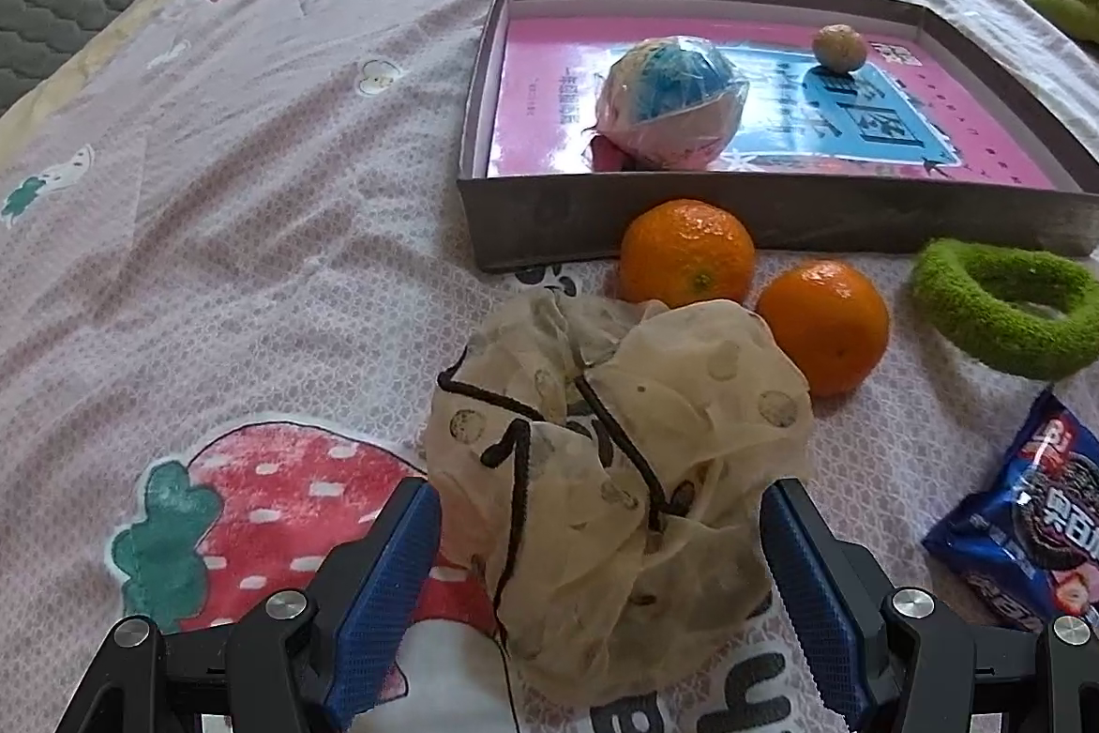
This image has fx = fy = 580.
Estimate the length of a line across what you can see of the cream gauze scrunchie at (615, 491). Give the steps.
Actual size ~ 6.6 cm
Opposite edges: (434, 486), (759, 514)
Apparent size = sqrt((759 - 434)**2 + (514 - 486)**2) = 326 px
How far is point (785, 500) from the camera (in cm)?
10.3
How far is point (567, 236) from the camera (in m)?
0.186
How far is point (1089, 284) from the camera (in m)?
0.145
